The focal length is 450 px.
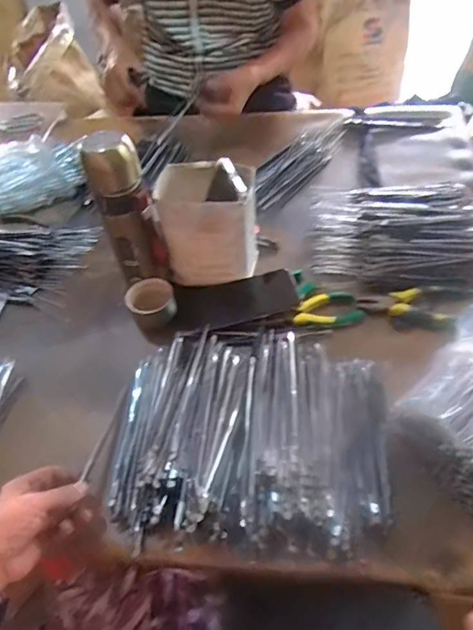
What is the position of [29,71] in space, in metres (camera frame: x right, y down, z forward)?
(-0.586, -0.690, 1.281)

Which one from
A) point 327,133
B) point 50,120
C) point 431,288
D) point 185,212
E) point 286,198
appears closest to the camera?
point 185,212

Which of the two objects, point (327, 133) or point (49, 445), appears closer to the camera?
point (49, 445)

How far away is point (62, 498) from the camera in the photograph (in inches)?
17.22

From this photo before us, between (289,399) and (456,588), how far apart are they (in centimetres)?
23.3

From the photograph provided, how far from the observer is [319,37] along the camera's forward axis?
1959 mm

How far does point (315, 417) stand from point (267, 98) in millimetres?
863

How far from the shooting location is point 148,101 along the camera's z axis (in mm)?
1115

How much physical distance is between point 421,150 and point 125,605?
1024 mm

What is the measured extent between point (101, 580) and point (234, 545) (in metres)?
0.579

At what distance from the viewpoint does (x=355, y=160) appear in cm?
86.4

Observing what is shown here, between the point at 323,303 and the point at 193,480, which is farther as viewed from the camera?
the point at 323,303

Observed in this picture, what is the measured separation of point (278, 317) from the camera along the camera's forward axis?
0.624 meters

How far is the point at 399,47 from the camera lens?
6.788ft

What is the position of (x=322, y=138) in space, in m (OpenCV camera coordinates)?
(0.169, -0.346, 0.890)

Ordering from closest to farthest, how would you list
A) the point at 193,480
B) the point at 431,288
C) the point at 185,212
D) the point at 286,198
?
the point at 193,480
the point at 185,212
the point at 431,288
the point at 286,198

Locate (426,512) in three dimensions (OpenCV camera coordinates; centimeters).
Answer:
(19.2, 19.9, 45.7)

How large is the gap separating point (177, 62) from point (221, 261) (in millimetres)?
666

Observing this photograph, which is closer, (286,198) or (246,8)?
(286,198)

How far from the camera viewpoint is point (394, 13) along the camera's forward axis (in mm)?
1980

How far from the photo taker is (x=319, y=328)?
2.024 ft

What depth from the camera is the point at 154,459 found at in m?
0.487

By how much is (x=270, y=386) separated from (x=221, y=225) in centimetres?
21.4
